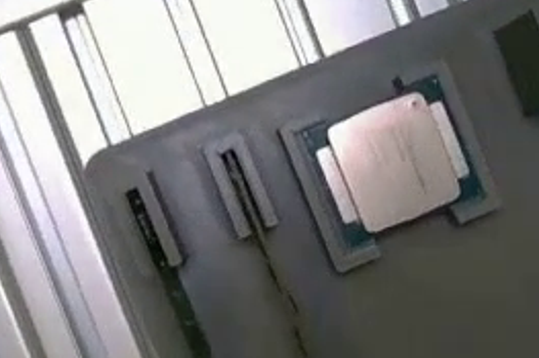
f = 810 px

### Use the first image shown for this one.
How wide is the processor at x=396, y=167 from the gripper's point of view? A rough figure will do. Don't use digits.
Four centimetres

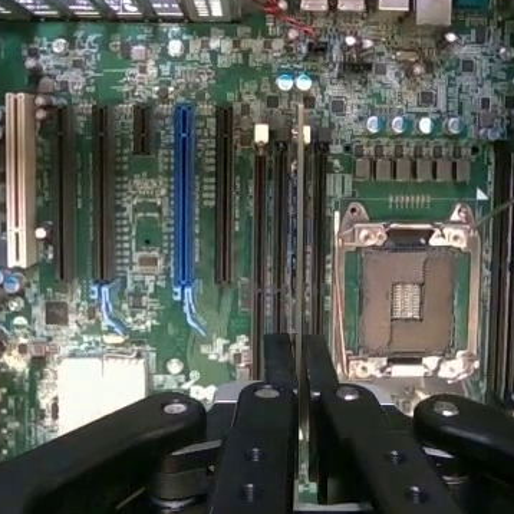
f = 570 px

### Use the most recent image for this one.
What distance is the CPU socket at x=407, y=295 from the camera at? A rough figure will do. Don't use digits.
Twenty-nine centimetres

